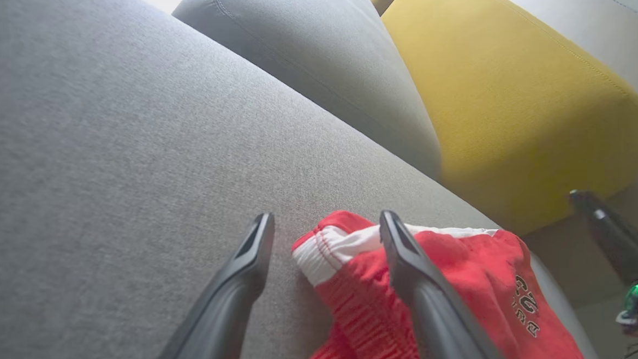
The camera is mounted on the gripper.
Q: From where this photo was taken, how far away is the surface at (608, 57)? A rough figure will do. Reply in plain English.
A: From where the picture was taken, the surface at (608, 57) is about 0.72m away.
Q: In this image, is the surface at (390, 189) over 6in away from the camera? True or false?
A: true
